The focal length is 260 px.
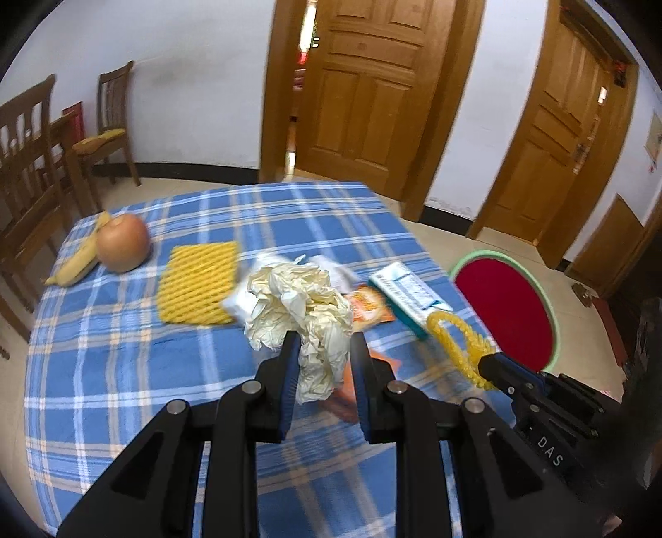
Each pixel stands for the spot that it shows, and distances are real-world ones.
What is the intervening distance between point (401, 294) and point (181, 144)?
1668mm

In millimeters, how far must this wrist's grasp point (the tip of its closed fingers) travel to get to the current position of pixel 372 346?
115

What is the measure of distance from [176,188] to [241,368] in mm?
1626

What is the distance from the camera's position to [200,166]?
1384mm

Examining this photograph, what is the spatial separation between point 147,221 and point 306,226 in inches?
9.59

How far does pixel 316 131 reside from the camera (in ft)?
4.845

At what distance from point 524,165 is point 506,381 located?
1.841 metres

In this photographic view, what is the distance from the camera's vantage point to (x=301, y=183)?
0.431m

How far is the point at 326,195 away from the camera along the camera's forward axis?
41.9 cm

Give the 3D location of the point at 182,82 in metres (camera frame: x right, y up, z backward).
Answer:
(-0.841, 1.107, -0.971)

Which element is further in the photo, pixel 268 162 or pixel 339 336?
pixel 268 162

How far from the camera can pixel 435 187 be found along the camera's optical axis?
1281 mm

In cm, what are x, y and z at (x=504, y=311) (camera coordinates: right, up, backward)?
(37.0, -7.9, -43.7)

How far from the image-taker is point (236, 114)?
1.133 meters

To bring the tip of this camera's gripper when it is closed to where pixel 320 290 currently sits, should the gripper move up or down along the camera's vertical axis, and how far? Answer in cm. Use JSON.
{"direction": "up", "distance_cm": 2.7}

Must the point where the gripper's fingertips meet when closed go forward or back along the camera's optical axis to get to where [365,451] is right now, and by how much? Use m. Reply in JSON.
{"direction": "forward", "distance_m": 0.032}

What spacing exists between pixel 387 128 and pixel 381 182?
363 mm

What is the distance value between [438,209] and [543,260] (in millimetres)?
1139

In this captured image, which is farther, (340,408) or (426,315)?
(426,315)

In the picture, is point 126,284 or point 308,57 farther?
point 308,57

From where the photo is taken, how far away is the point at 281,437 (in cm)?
6.4

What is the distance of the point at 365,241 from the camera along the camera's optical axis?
345mm

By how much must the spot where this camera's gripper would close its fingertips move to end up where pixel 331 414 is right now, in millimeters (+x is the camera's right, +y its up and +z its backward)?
(3, -78, -51)

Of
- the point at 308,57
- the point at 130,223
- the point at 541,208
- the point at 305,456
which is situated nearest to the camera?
the point at 305,456

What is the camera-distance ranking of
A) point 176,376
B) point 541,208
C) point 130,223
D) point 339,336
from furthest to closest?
1. point 541,208
2. point 130,223
3. point 176,376
4. point 339,336

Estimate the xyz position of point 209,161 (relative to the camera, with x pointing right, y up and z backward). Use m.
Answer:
(-0.739, 0.704, -1.363)

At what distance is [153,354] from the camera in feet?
0.602
